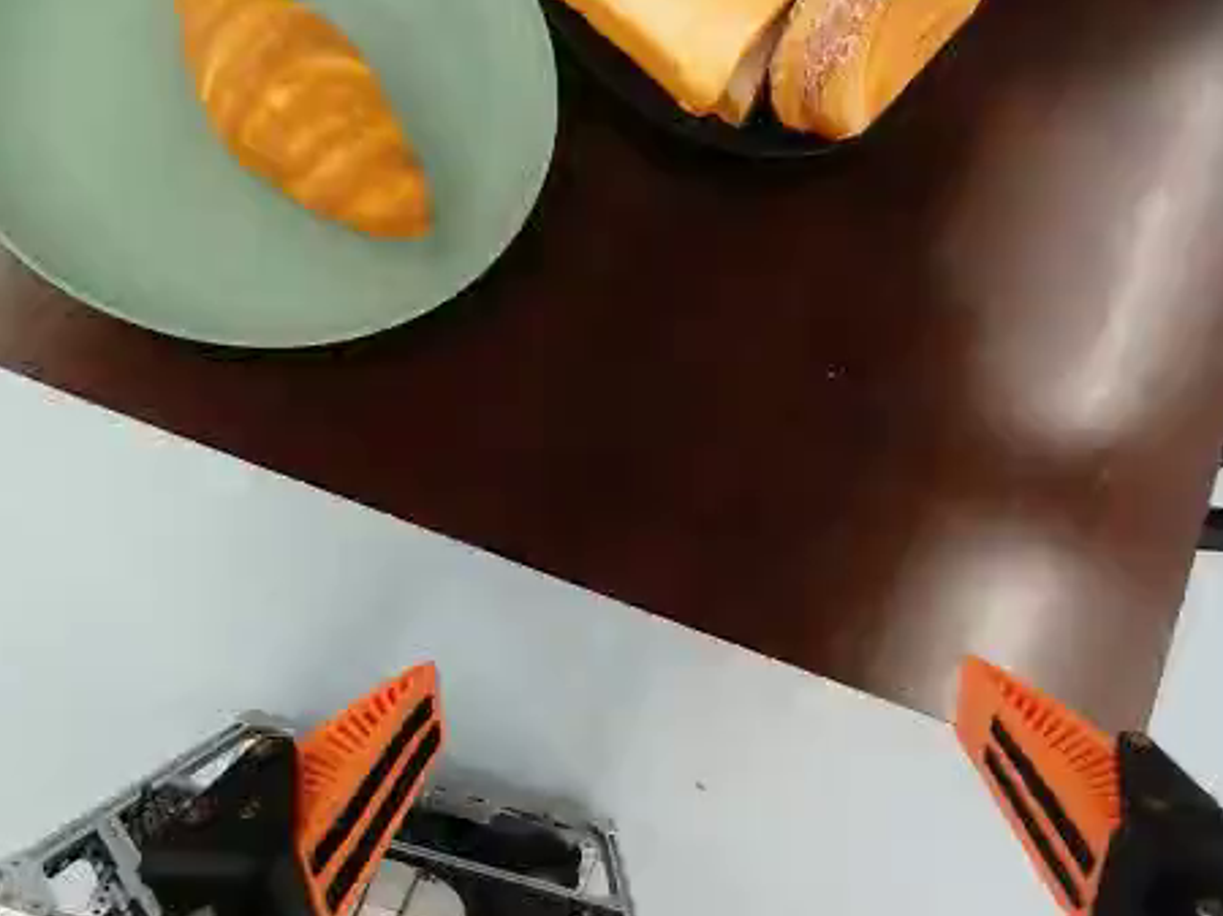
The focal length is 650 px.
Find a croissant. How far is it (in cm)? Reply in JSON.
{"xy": [297, 104], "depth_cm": 25.7}
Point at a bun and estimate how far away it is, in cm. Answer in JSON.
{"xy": [881, 9], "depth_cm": 30.0}
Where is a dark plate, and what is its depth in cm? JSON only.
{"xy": [629, 82], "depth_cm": 32.2}
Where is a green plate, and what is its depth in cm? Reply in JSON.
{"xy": [85, 153], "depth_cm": 27.0}
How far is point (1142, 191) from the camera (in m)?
0.415
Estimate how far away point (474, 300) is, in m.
0.314
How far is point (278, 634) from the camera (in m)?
0.890
